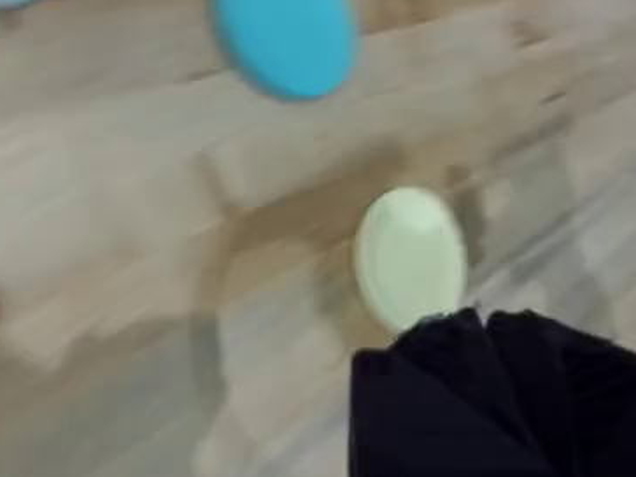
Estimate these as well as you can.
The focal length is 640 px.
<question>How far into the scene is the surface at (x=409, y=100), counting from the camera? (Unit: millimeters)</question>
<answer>528</answer>
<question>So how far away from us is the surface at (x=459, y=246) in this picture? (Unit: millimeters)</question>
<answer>539</answer>
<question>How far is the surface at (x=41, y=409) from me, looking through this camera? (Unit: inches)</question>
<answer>12.7</answer>
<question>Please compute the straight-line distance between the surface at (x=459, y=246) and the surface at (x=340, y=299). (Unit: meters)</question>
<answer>0.140</answer>
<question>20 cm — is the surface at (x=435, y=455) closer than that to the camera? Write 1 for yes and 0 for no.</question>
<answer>1</answer>
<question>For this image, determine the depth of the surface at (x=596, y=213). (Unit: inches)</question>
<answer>26.9</answer>
